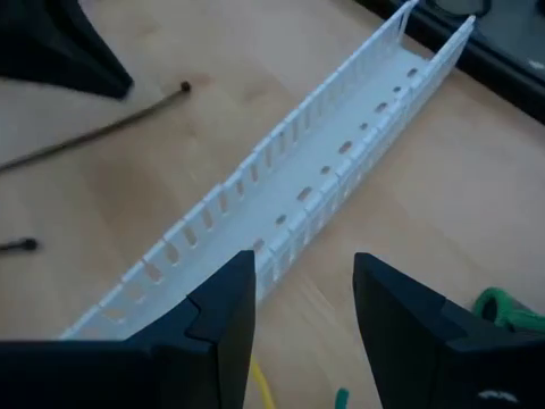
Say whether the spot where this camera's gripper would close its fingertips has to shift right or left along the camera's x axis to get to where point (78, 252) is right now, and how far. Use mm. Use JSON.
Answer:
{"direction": "left", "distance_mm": 137}

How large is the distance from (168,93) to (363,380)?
0.872 feet

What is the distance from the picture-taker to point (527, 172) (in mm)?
268

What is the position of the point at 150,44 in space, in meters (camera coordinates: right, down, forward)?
(-0.119, -0.155, 0.355)

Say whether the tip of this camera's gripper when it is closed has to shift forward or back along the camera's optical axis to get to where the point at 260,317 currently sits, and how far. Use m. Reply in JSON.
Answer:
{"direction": "forward", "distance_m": 0.109}

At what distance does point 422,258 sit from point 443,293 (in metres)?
0.024

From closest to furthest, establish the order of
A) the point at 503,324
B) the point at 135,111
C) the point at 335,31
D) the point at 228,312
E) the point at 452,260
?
the point at 228,312, the point at 503,324, the point at 452,260, the point at 135,111, the point at 335,31

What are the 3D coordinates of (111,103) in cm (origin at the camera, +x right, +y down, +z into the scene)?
(-13.9, -8.7, 31.5)

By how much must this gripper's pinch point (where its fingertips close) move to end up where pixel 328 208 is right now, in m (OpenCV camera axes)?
(0.027, -0.016, 0.126)

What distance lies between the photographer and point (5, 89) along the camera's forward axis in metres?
0.328

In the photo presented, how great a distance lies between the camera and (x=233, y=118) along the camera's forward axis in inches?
11.88

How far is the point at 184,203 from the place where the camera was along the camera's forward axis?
0.855 feet

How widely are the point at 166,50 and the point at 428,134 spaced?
249 mm

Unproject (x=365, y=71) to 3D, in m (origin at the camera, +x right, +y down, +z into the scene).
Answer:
(0.077, -0.112, 0.310)

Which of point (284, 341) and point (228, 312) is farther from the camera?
point (284, 341)

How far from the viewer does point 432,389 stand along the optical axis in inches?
2.46

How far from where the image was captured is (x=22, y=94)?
323 mm

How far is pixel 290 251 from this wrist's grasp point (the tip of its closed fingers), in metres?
0.108

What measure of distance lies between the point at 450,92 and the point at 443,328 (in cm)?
30.1

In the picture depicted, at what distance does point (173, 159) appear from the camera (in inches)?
11.07

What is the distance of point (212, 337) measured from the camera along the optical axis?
0.061 m

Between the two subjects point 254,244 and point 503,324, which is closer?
point 503,324

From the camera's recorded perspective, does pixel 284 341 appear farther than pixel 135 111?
No

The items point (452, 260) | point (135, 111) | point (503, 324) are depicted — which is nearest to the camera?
point (503, 324)

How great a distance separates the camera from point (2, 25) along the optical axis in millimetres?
185

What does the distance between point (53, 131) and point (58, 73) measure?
3.45 inches

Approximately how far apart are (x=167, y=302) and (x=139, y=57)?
0.244 meters
